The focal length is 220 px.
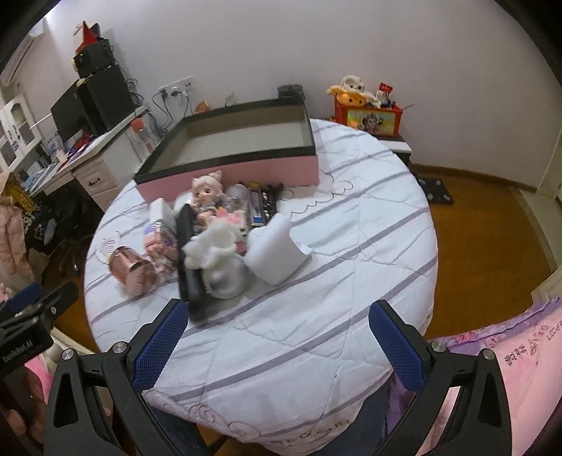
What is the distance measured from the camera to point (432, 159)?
119.8 centimetres

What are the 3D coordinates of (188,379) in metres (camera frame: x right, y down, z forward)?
(-0.082, 0.129, 0.158)

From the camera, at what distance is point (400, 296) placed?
17.8 centimetres

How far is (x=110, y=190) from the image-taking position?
905mm

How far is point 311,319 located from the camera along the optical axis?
18.1cm

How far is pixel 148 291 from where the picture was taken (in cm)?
22.1

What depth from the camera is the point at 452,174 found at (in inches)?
49.07

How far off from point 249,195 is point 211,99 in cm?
113.8

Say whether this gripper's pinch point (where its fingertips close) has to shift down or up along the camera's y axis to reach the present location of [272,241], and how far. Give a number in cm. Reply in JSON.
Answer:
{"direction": "up", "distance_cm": 3.5}

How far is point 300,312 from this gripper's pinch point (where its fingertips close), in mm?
67

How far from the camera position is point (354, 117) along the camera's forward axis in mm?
869

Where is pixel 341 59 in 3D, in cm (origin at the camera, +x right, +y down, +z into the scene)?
(33.8, -94.7, 79.5)

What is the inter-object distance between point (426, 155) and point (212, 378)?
1.690 metres

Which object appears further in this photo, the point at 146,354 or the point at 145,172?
the point at 145,172

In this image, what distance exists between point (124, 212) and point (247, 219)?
26.5 cm

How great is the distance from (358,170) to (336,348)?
0.246 m

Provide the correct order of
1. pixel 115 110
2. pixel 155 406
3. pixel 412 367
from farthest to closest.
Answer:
pixel 115 110 → pixel 155 406 → pixel 412 367

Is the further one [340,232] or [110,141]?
[110,141]

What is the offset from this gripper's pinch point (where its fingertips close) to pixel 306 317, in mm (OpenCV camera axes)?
(25, 32, 53)

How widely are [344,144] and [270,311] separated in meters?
0.299

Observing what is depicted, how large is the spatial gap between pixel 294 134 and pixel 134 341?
40.4cm

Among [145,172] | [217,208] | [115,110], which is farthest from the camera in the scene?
[115,110]

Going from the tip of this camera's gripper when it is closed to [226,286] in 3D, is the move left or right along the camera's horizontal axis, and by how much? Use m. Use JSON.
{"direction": "left", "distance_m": 0.047}

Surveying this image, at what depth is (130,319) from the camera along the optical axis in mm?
200

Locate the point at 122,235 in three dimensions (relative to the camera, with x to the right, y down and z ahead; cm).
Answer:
(-25.1, -0.9, 28.6)

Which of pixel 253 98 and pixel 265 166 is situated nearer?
pixel 265 166

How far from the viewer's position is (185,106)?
3.423ft
